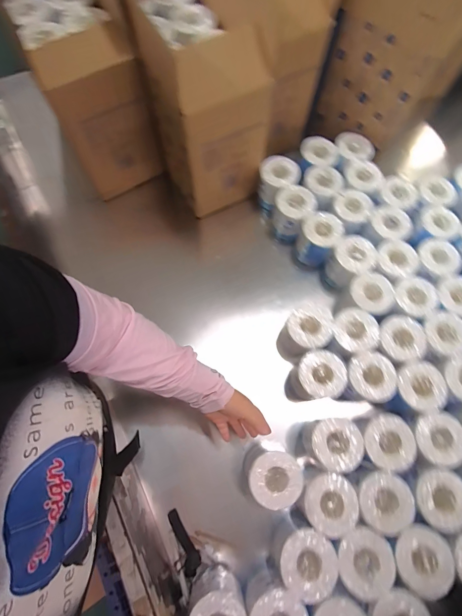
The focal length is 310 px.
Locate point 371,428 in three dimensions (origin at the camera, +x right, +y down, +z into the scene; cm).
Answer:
(27.5, 23.6, 60.1)

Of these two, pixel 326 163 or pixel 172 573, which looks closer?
pixel 172 573

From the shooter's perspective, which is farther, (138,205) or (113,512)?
(138,205)

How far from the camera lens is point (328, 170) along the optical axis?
0.82m

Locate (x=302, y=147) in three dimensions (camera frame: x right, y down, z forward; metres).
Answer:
(0.195, -0.438, 0.834)

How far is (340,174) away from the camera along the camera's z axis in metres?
0.82

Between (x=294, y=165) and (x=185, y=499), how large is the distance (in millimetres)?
856

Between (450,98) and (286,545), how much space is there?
1.43 m

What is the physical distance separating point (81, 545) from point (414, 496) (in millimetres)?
580

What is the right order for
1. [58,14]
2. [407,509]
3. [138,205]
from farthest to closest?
[138,205]
[58,14]
[407,509]

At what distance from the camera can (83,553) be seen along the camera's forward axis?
25.7 centimetres

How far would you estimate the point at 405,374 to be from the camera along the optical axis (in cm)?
62.6

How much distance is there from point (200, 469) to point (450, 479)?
49.9 centimetres

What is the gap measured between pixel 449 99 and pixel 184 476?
1466 millimetres

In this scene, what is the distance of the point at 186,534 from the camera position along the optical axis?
2.001ft

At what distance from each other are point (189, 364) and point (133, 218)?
2.631ft

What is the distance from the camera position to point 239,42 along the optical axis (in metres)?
0.56

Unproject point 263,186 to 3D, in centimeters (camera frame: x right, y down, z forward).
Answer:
(9.0, -33.5, 84.6)

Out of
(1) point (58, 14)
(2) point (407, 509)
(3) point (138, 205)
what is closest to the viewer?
(2) point (407, 509)

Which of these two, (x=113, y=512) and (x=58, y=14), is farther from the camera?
(x=58, y=14)

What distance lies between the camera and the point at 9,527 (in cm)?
18.9

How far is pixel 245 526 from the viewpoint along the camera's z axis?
0.65 meters

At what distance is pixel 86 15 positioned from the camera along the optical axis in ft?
2.16
